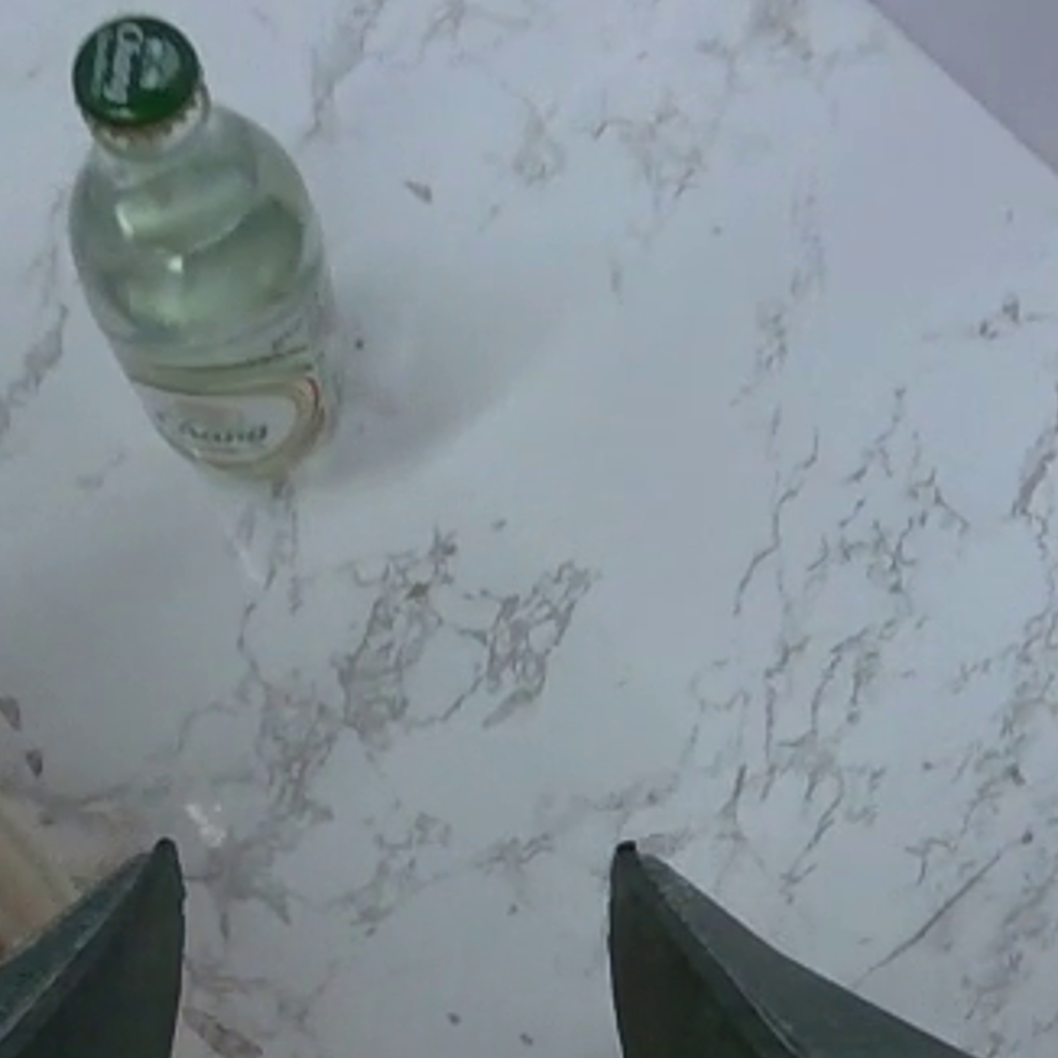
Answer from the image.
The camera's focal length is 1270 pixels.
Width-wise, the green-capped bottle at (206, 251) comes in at 6.1 cm.
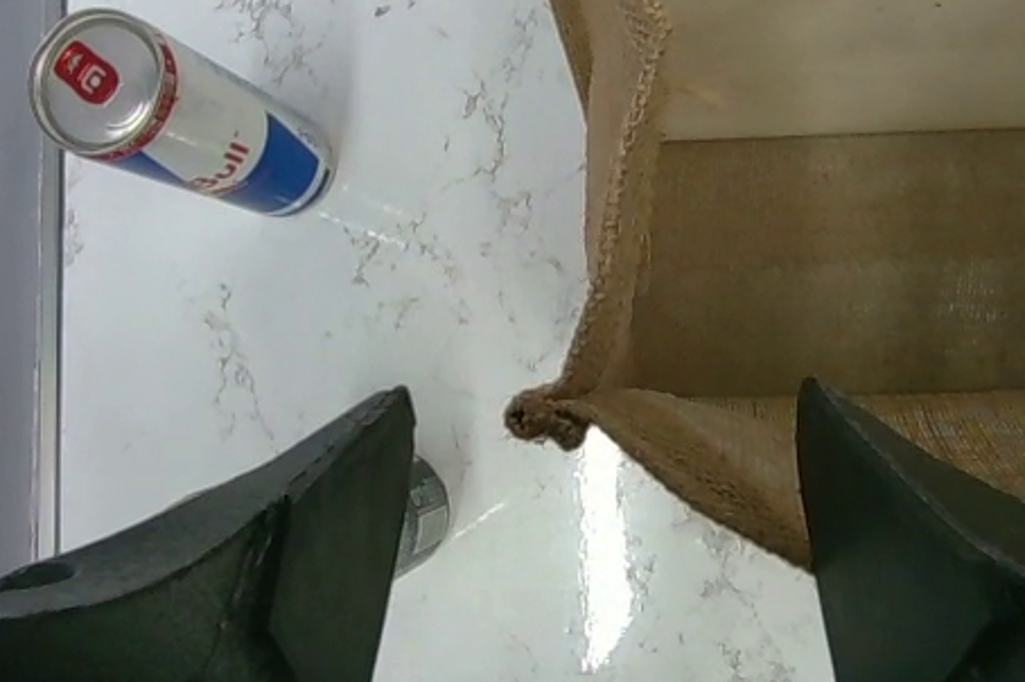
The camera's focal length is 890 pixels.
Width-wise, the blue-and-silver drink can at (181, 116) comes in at 5.0 cm.
